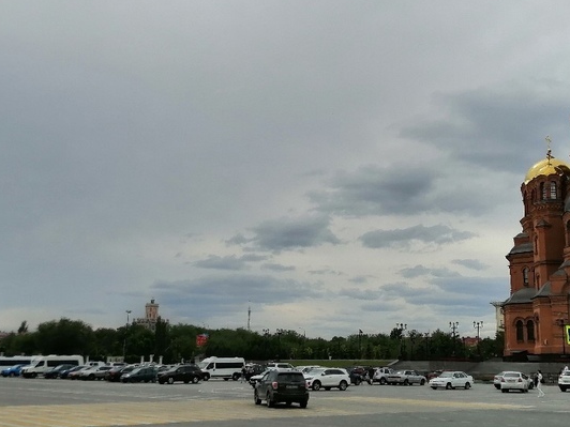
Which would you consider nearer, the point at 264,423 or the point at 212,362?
the point at 264,423

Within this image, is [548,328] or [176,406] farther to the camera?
[548,328]

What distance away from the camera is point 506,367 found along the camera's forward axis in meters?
67.1

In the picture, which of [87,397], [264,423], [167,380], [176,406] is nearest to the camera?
[264,423]

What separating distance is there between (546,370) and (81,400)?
44.6m

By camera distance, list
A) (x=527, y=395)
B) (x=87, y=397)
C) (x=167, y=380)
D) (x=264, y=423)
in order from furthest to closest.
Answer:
1. (x=167, y=380)
2. (x=527, y=395)
3. (x=87, y=397)
4. (x=264, y=423)

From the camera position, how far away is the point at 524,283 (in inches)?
3100

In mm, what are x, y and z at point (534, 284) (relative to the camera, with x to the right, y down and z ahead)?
(26138, 7368, 76978)

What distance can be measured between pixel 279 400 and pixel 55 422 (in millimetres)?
10139

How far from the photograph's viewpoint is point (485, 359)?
7411cm

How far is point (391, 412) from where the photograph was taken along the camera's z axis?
26991 millimetres

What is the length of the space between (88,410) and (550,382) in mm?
45159

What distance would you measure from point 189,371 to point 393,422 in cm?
3785

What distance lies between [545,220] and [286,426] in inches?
2264

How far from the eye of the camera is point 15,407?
26.9 meters

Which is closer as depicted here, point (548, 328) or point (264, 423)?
point (264, 423)

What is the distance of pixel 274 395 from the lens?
1129 inches

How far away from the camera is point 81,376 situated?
206ft

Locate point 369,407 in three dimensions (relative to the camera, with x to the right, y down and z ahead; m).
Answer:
(3.41, 7.83, 29.98)

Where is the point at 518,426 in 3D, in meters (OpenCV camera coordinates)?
(6.80, 6.20, 21.64)

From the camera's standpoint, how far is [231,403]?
31.1 meters

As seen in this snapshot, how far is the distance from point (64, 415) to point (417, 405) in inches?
602

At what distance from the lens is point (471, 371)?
2775 inches
